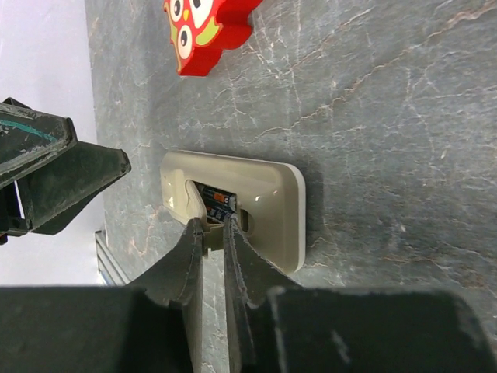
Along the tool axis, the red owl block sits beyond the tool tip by 0.08m.
